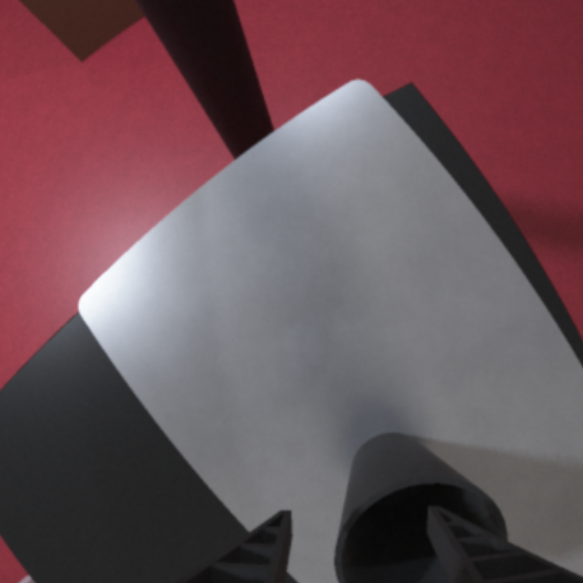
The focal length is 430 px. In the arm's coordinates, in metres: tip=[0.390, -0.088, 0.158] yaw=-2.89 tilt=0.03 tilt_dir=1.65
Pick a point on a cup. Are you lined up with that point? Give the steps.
Cup: pixel (400, 518)
Spot straight below the gripper: (348, 432)
Offset right in the picture: about 0.033 m
Offset up in the picture: about -0.054 m
Picture right, in the arm's axes = (cos(yaw), sin(yaw)) = (cos(-2.89), sin(-2.89)) = (-0.969, -0.249)
Picture up, in the arm's axes = (-sin(yaw), cos(yaw)) = (0.249, -0.969)
Move = offset right * picture right + offset up * picture up = 0.033 * (-0.969, -0.249) + (-0.054) * (0.249, -0.969) = (-0.045, 0.044) m
Target = tip + move = (0.390, -0.088) + (-0.045, 0.044) = (0.345, -0.044) m
Length of the move = sqrt((-0.045)^2 + 0.044^2) = 0.063 m
Lined up (within 0.02 m)? 0.063 >= 0.02, so no
